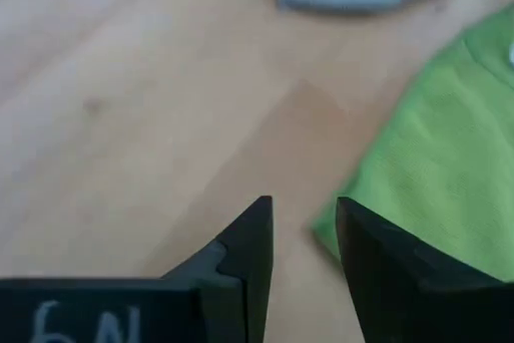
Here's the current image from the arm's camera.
Query: If the centre marker had to be moved to sit on the green towel at (472, 174), should the marker go right or left?
Result: right
Query: Moving the green towel at (472, 174) the greatest distance sideways to touch a side border, which border, left or right, would it touch?
Result: left
